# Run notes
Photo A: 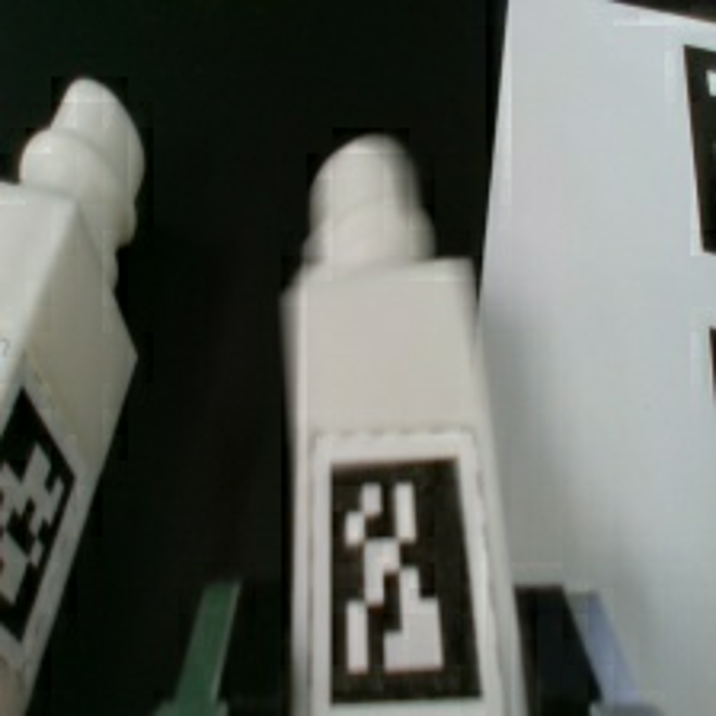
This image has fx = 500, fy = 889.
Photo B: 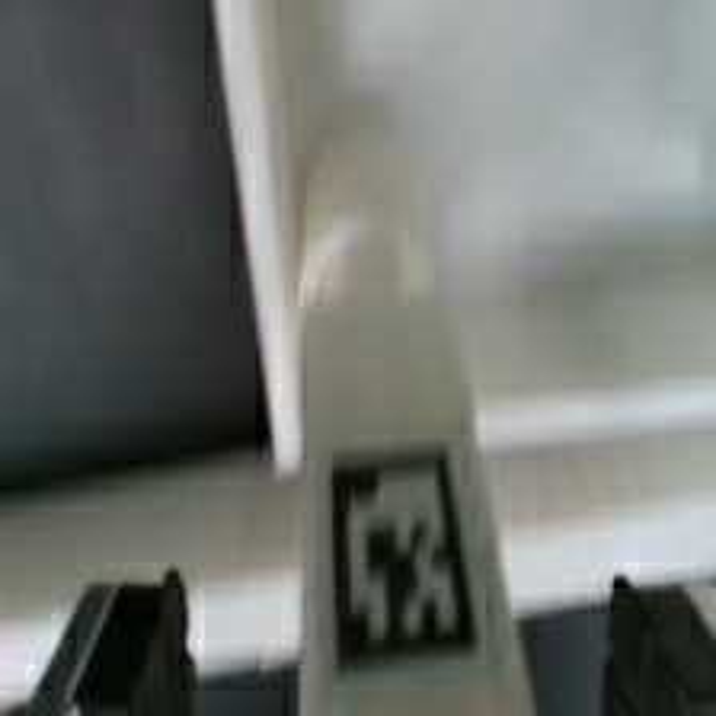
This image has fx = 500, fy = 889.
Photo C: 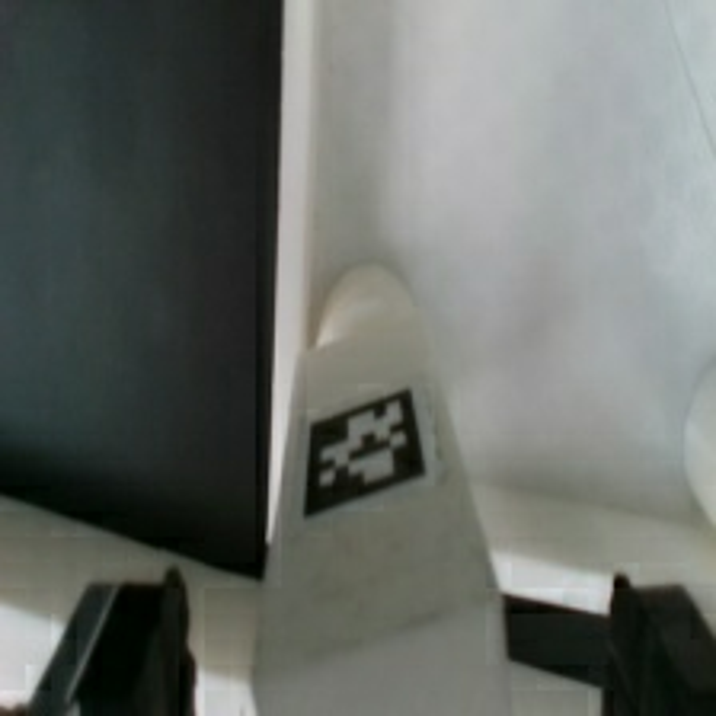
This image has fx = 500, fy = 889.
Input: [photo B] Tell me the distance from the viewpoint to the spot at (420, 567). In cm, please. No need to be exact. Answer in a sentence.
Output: Its depth is about 7 centimeters.
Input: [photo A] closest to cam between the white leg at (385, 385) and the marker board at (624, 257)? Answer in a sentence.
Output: The white leg is nearer the lens.
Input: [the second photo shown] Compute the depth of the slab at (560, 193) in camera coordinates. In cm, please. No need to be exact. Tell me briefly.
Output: Depth: 14 centimeters.
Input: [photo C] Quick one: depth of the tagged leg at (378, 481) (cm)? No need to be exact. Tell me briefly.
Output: Somewhere near 8 centimeters.
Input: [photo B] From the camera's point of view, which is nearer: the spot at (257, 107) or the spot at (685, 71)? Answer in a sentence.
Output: The spot at (257, 107) is nearer the lens.
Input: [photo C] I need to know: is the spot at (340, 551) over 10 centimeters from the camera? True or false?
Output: False
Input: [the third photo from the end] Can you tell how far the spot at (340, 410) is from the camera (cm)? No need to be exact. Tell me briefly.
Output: Roughly 8 centimeters from the viewpoint.
